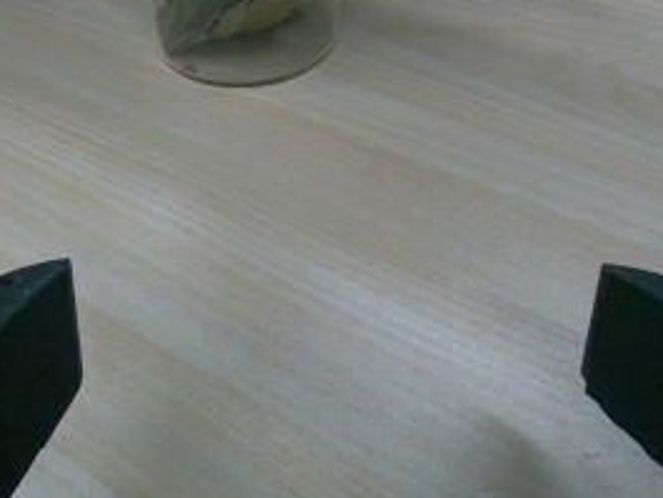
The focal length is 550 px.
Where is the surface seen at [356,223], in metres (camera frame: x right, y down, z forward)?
(0.006, -0.007, 0.143)

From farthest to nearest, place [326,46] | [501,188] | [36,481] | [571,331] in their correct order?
[326,46] > [501,188] > [571,331] > [36,481]

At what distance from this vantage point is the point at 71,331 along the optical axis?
76 millimetres

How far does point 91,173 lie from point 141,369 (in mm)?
64

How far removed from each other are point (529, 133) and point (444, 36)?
5.2 centimetres

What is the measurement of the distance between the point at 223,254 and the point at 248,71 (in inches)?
2.66

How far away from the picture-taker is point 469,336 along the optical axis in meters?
0.126

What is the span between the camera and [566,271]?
0.452 ft

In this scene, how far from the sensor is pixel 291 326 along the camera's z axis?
125 mm

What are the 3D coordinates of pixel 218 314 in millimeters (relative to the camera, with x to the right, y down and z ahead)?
(-27, 15, 126)

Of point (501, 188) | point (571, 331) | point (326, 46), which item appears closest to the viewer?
point (571, 331)

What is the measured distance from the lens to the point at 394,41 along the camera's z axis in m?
0.190

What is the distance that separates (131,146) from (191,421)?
0.282 ft

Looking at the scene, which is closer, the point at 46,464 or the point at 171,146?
the point at 46,464

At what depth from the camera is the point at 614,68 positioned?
0.605ft

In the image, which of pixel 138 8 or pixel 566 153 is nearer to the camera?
pixel 566 153

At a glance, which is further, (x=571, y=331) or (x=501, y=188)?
(x=501, y=188)

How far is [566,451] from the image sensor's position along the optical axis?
0.113 meters

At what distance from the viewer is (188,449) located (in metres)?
0.108

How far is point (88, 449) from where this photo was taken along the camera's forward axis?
0.350ft

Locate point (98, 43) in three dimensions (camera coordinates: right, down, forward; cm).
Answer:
(-8.3, -7.3, 18.5)

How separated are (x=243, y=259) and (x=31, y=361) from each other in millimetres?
73

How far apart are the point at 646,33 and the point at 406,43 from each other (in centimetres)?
8.3
